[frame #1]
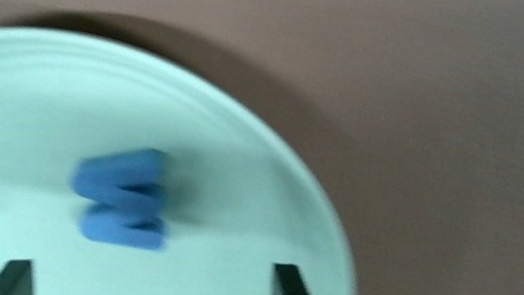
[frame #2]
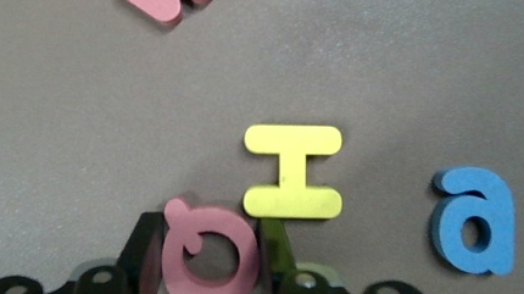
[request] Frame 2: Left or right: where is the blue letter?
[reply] Right
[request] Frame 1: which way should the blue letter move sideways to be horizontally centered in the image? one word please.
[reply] Right
